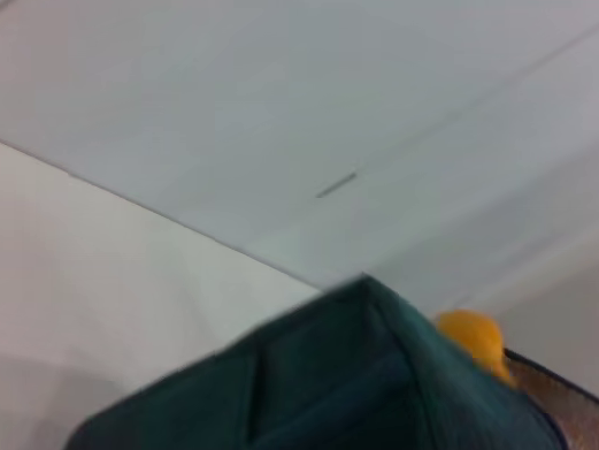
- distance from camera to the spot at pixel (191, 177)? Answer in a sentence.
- The spot at pixel (191, 177) sits about 53.6 cm away.
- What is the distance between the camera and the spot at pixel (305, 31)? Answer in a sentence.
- It's 43.4 cm away.
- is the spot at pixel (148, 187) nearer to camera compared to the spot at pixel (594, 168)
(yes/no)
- Yes
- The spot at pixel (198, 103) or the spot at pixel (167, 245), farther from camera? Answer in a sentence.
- That would be the spot at pixel (167, 245).
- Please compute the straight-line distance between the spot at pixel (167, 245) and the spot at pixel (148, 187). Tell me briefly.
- Straight line: 5.5 cm.
